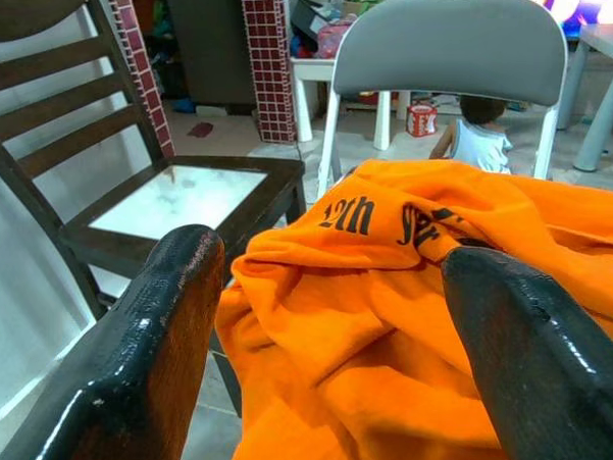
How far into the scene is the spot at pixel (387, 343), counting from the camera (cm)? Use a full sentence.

The spot at pixel (387, 343) appears at a camera distance of 21.3 cm.

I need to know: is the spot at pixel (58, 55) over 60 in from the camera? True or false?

False.

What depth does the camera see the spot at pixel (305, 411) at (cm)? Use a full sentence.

The estimated depth of the spot at pixel (305, 411) from the camera is 19.7 cm.

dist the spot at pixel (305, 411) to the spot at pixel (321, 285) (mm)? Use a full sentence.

The actual distance between the spot at pixel (305, 411) and the spot at pixel (321, 285) is close to 68 mm.

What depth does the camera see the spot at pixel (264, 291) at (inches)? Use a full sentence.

The distance between the lens and the spot at pixel (264, 291) is 8.7 in.

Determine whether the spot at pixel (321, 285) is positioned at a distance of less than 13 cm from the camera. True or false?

False.

